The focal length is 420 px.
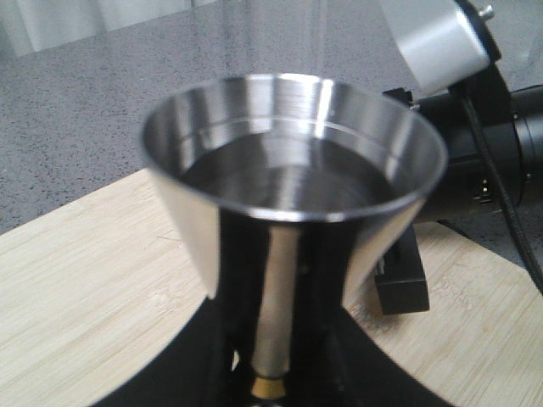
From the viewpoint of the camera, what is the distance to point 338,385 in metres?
0.066

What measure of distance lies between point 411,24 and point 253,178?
9.7 centimetres

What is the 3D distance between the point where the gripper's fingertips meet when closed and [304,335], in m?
0.043

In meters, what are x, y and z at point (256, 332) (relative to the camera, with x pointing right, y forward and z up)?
(-0.003, 0.075, -0.026)

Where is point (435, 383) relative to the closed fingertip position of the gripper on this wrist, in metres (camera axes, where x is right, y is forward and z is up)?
(0.071, 0.066, -0.052)

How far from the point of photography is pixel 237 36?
561 mm

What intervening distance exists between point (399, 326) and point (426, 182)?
0.504ft

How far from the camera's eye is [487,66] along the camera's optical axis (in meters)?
0.158

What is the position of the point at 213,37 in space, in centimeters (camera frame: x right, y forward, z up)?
(-7.8, 55.9, 19.8)

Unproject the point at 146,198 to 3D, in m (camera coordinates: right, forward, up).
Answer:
(-0.084, 0.279, -0.008)

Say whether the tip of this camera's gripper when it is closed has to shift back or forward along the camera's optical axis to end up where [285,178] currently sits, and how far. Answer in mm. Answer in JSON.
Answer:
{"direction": "back", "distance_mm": 18}

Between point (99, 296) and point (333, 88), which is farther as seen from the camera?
point (99, 296)

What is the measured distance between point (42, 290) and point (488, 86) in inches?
9.21

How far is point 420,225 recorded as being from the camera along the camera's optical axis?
0.256m

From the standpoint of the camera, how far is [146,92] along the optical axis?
1.431ft

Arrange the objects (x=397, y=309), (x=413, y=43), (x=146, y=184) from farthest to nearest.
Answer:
(x=146, y=184)
(x=397, y=309)
(x=413, y=43)

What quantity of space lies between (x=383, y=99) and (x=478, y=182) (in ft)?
0.411

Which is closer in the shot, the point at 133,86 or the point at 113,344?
the point at 113,344

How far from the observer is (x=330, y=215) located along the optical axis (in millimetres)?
53

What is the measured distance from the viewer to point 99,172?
0.330m

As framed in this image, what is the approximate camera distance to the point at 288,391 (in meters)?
0.080

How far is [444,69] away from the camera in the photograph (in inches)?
6.11

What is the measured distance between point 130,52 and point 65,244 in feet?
1.118

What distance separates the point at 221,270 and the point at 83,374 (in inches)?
6.31

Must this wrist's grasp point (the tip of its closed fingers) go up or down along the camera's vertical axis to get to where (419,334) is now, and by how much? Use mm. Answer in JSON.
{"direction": "down", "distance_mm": 37}

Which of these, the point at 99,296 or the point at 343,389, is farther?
the point at 99,296

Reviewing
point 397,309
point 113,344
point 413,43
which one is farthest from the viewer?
point 113,344
